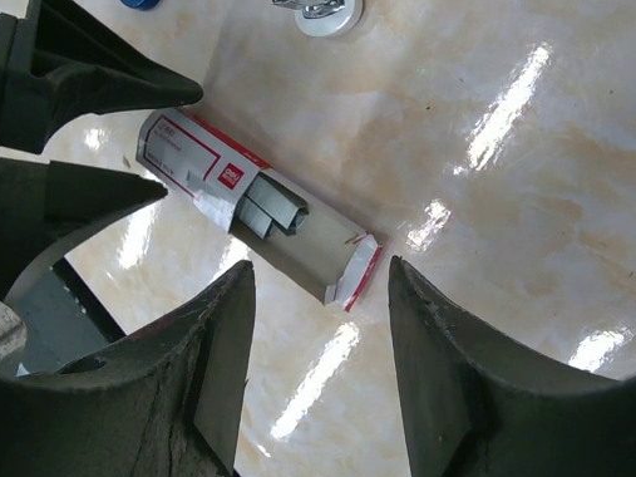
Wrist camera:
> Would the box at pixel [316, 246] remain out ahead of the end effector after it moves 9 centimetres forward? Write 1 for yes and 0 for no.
0
